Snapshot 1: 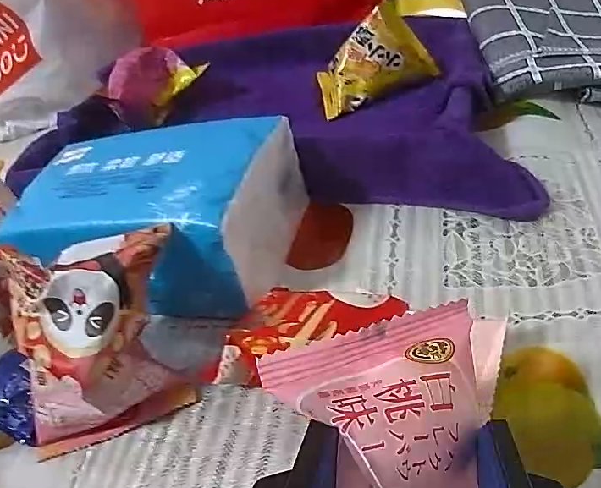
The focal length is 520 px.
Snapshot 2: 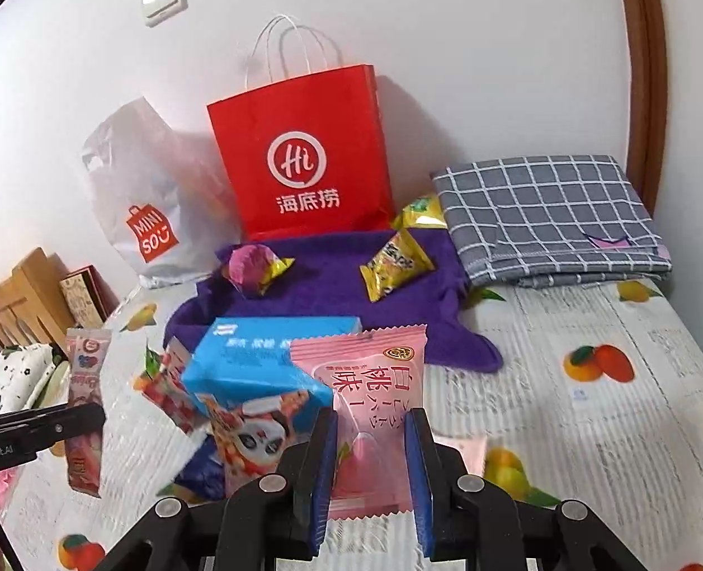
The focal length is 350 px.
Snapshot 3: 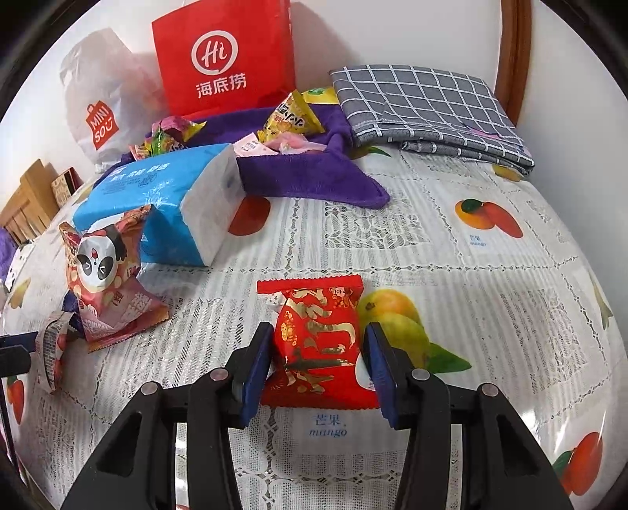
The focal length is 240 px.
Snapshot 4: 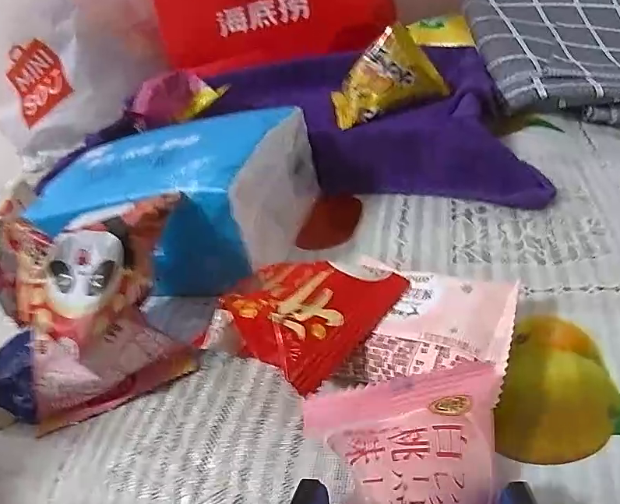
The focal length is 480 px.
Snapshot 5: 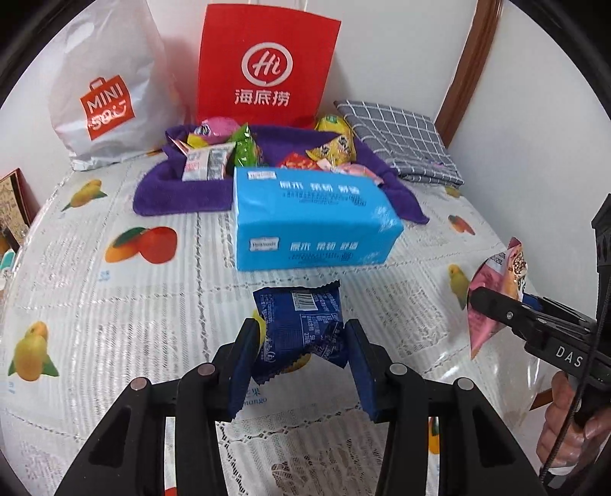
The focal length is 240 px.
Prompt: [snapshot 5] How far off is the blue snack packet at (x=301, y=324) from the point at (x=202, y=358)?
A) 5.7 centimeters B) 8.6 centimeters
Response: B)

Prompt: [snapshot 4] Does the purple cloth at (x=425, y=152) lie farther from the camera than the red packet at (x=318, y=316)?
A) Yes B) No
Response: A)

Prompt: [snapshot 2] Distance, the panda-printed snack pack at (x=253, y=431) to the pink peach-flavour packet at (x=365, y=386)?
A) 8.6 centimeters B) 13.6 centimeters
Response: B)

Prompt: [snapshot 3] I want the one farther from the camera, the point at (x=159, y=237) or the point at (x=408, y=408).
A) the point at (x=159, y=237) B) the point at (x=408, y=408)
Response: A)

